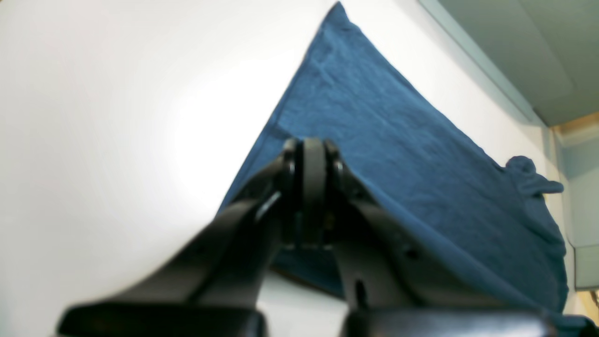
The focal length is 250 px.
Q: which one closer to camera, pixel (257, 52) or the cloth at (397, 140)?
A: Pixel (257, 52) is in front.
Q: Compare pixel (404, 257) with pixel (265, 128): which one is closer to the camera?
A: It's pixel (404, 257).
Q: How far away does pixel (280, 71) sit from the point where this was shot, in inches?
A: Somewhere near 11.2 inches.
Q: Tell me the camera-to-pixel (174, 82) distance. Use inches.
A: Around 8.8 inches.
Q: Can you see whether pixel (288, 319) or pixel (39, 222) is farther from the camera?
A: I'd go with pixel (288, 319).
